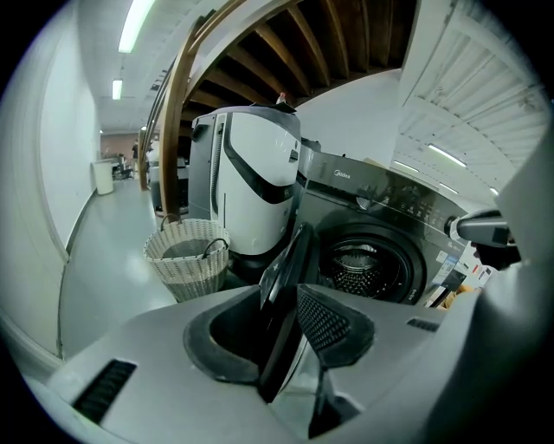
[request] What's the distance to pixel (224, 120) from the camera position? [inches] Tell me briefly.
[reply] Depth: 21.3 in.
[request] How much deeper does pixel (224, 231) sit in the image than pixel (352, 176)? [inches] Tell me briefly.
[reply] 14.4 in, approximately.
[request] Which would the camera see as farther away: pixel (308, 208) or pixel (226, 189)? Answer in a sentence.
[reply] The more distant is pixel (226, 189).
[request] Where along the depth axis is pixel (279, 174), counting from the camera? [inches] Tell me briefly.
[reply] Looks like 26.0 in.
